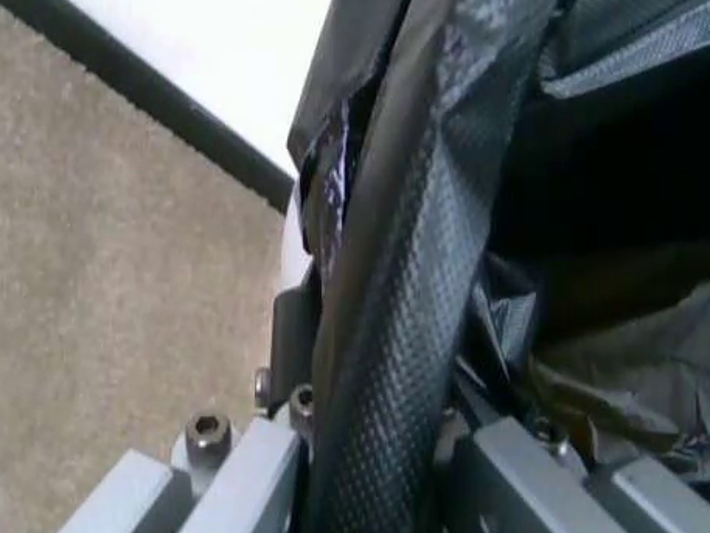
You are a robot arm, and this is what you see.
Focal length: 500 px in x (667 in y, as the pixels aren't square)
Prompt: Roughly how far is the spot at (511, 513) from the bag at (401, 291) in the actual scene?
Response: Around 1.2 inches.

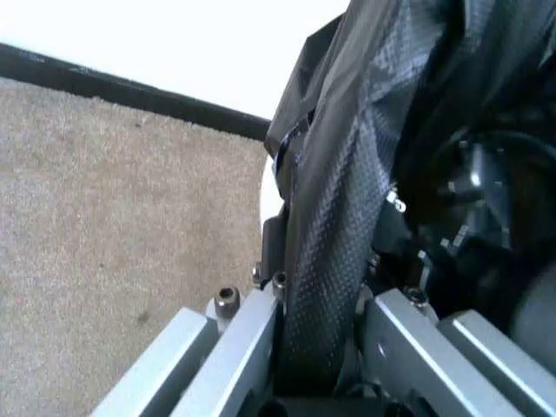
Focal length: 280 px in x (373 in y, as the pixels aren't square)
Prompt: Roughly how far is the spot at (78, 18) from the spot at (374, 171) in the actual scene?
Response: Around 21.0 inches.

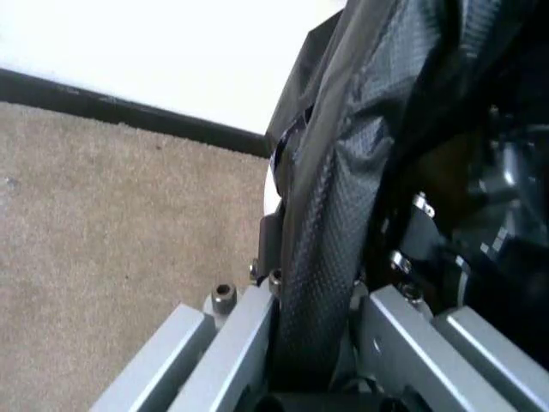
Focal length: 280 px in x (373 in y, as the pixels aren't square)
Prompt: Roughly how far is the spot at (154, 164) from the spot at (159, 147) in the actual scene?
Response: Around 1.4 inches.

